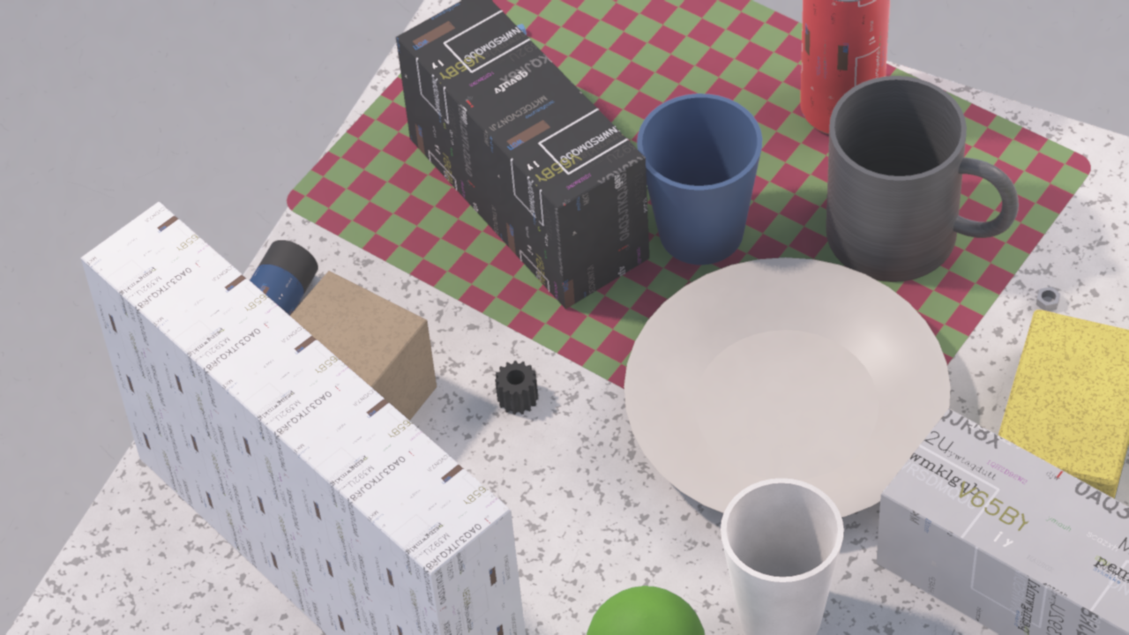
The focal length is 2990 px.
Q: Please tell me the depth of the mug @ (909, 208) as seen from the camera. [metres]
A: Around 1.77 meters.
Q: Please tell me the depth of the cup @ (700, 157) as seen from the camera. [metres]
A: Around 1.84 meters.
Q: Please tell me the depth of the box @ (525, 148) as seen from the camera. [metres]
A: Around 1.77 meters.
Q: Please tell me the depth of the nut @ (1048, 294) as seen from the camera. [metres]
A: Around 1.81 meters.
Q: Please tell me the depth of the spot at pixel (83, 301) as seen from the camera. [metres]
A: Around 3.03 meters.
Q: Please tell me the depth of the spot at pixel (822, 440) as seen from the camera. [metres]
A: Around 1.75 meters.
Q: how far away is the spot at pixel (955, 489) from the camera in this shot
[metres]
A: Around 1.65 meters.
